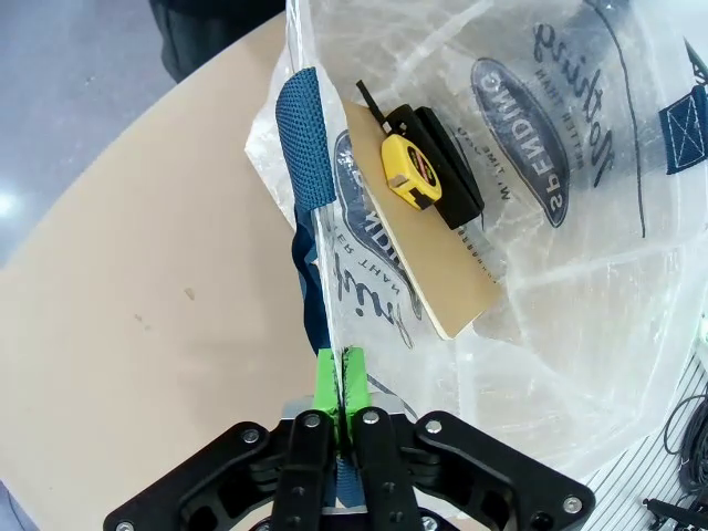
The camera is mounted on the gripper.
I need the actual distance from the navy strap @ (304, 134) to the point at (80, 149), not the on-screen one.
~158.8 cm

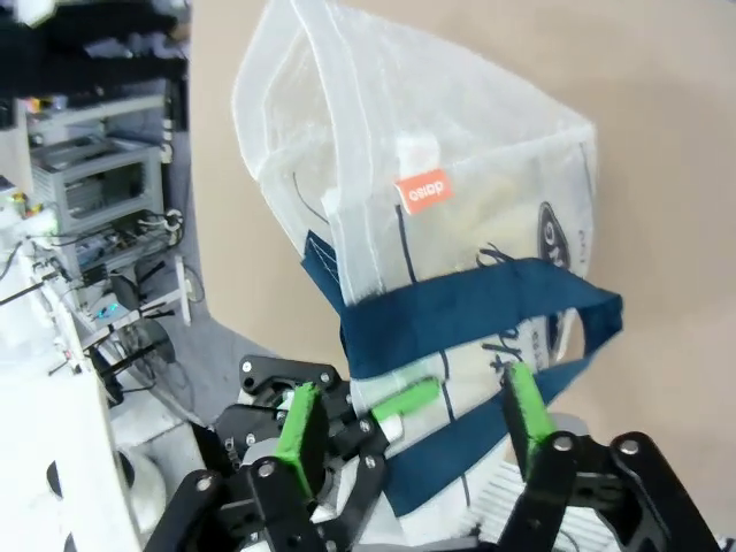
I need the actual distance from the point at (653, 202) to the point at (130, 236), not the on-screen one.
~251.0 cm

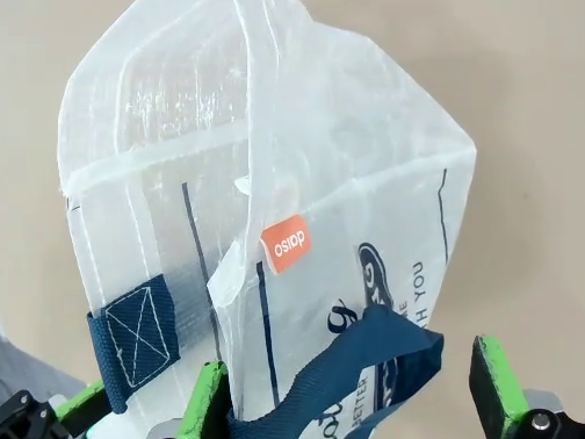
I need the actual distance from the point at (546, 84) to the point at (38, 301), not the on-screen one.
~68.9 cm

